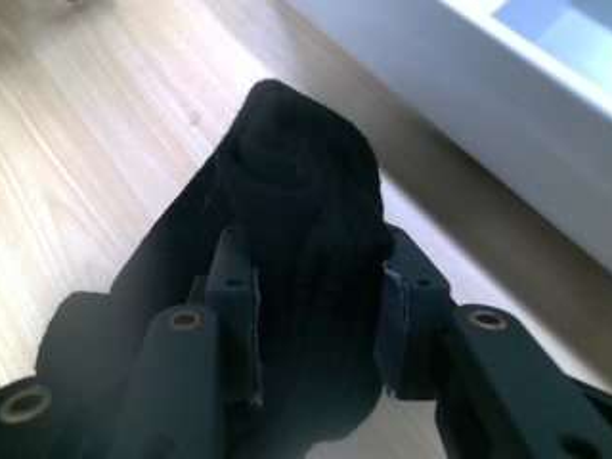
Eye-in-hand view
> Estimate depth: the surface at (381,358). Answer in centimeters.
Approx. 8.7 centimeters.
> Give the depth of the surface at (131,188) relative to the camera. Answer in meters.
Approx. 0.184 meters.
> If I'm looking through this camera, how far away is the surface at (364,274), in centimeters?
Approx. 8.8 centimeters.
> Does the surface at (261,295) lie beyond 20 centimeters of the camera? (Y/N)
N.
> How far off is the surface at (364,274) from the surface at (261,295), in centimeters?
Approx. 2.2 centimeters.
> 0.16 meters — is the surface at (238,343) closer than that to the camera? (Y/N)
Y.
